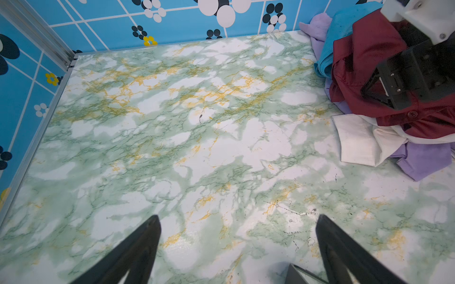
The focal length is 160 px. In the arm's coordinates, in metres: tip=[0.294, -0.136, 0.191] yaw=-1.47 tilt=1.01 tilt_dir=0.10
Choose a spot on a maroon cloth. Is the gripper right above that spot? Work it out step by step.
Maroon cloth: at (375, 42)
Spot straight below the gripper: (232, 231)
Error right in the picture: about 0.258 m
Error up in the picture: about 0.275 m
Picture right, in the arm's axes = (cos(yaw), sin(yaw)) = (cos(-1.47), sin(-1.47)) = (0.101, -0.995)
Picture up, in the arm's axes = (-sin(yaw), cos(yaw)) = (0.995, 0.101)
Move = error right * picture right + error up * picture up = 0.258 * (0.101, -0.995) + 0.275 * (0.995, 0.101) = (0.300, -0.229) m
Target = tip + move = (0.294, -0.136) + (0.300, -0.229) = (0.594, -0.365) m
Length of the move = sqrt(0.300^2 + (-0.229)^2) = 0.377 m
Lined up (within 0.02 m)? 0.377 >= 0.02, so no
